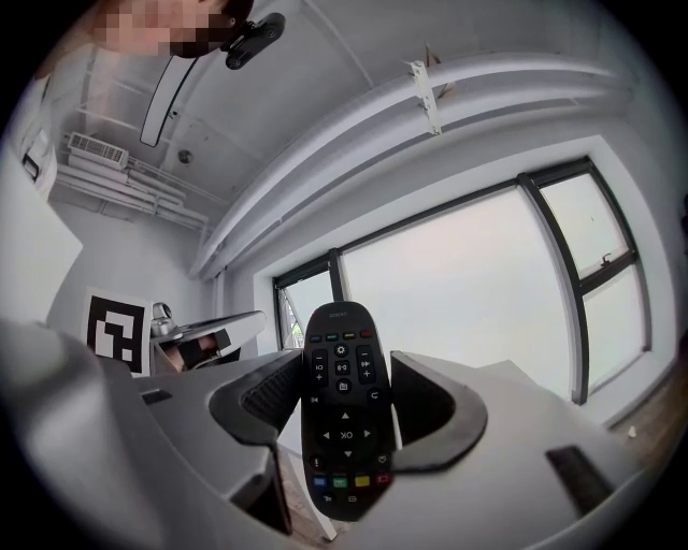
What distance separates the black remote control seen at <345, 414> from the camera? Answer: I'd say 0.080 m.
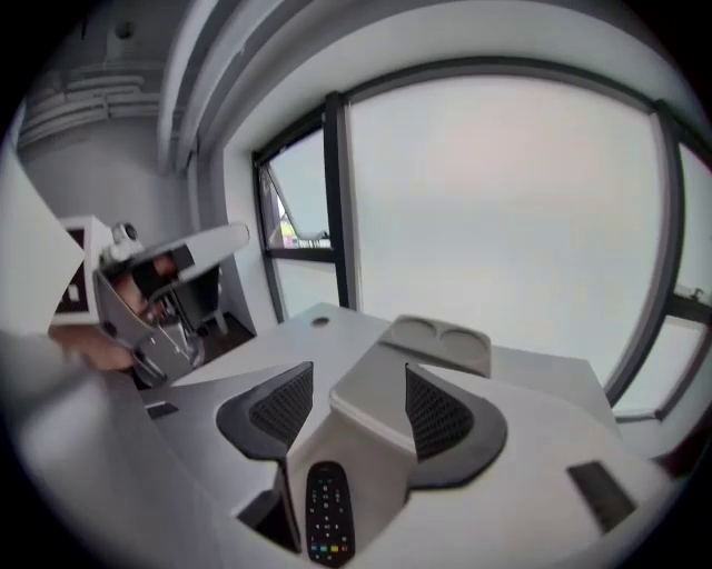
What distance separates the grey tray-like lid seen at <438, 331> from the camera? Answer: I'd say 0.289 m.
